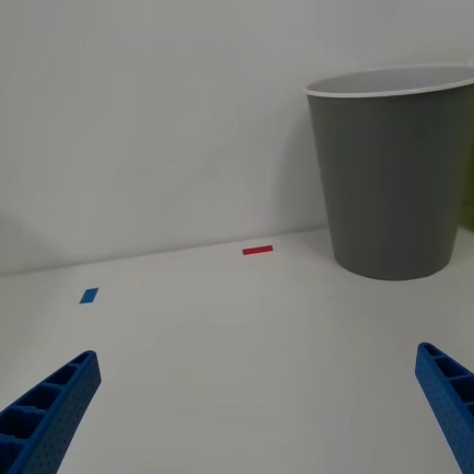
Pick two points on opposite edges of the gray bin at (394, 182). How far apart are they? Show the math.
True span ≈ 27.6 cm
Opposite edges: (396, 68), (421, 277)
Span in pixels = √((421 − 396)² + (277 − 68)²) = 210 px
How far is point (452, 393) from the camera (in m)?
0.125
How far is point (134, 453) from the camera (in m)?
0.337
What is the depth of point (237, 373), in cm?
40.8
